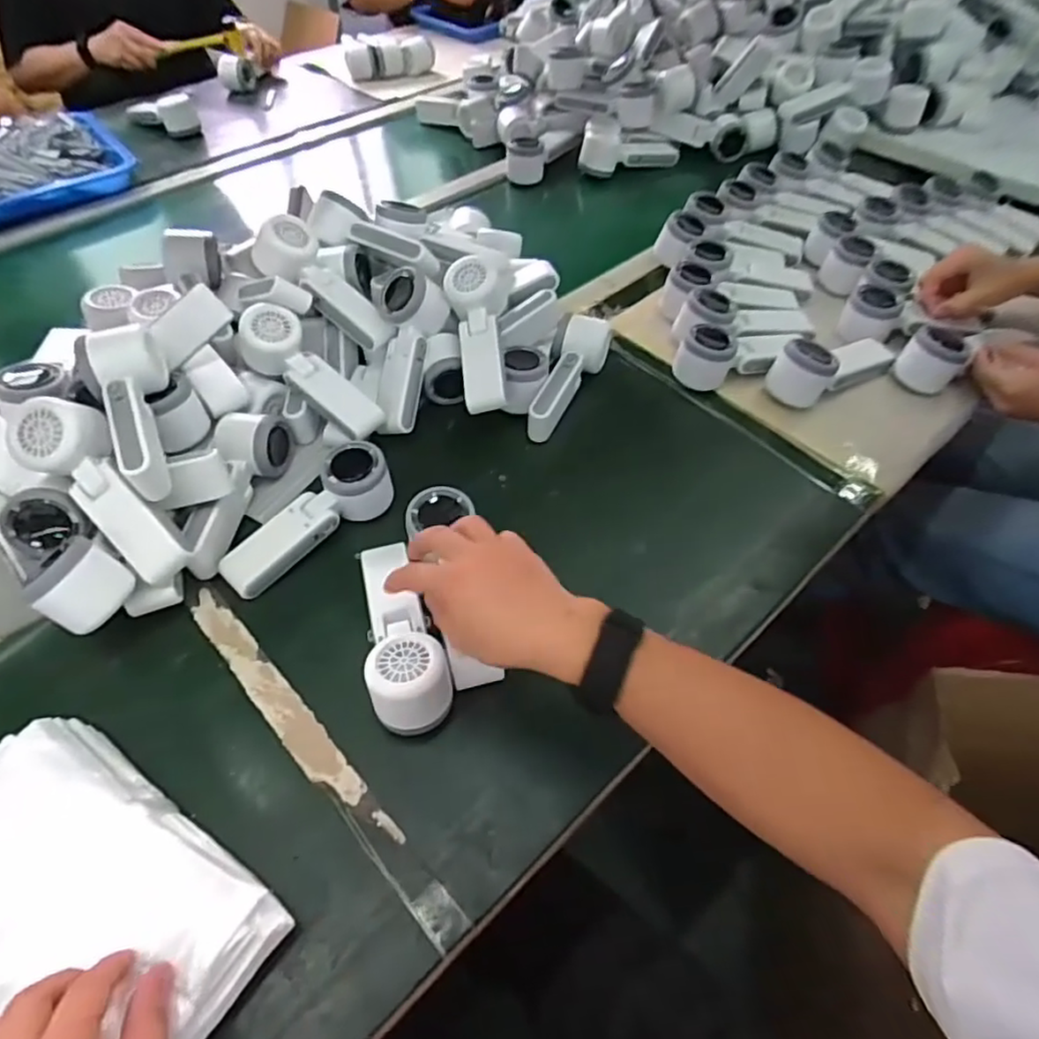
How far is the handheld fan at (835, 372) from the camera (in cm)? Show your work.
Opposite edges: (767, 393), (877, 341)
Actual span ≈ 13.2 cm
Span in the image = √((877 − 767)² + (393 − 341)²) = 122 px
Focal length ≈ 640 px
Depth = focal length × actual span ÷ span in the image = 640 × 13.2 ÷ 122 = 69.2 cm
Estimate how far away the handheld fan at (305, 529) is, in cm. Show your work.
Opposite edges: (239, 597), (385, 458)
Actual span ≈ 17.7 cm
Span in the image = √((385 − 239)² + (597 − 458)²) = 202 px
Depth = focal length × actual span ÷ span in the image = 640 × 17.7 ÷ 202 = 56.1 cm
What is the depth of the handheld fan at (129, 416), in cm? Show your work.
Opposite edges: (101, 331), (167, 496)
Actual span ≈ 14.4 cm
Span in the image = √((167 − 101)² + (496 − 331)²) = 178 px
Depth = focal length × actual span ÷ span in the image = 640 × 14.4 ÷ 178 = 51.8 cm
